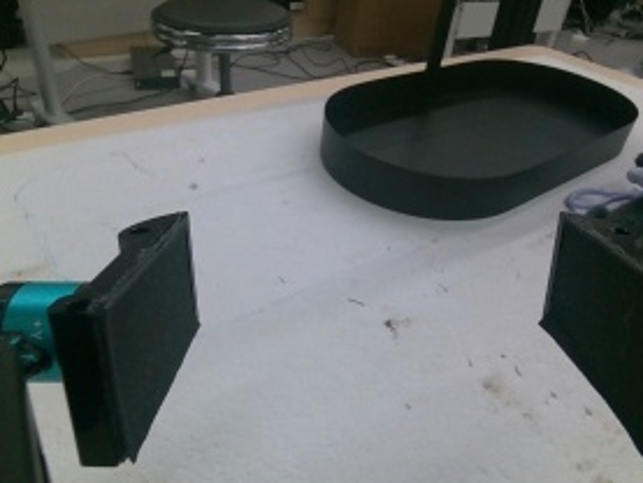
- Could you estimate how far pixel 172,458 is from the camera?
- around 171 millimeters
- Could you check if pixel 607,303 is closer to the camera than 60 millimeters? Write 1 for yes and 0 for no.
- 0
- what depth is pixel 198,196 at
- around 306 millimeters
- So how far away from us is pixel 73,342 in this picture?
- around 69 millimeters
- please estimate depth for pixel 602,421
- around 197 millimeters
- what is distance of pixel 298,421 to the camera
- around 187 millimeters
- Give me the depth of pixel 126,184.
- around 308 millimeters
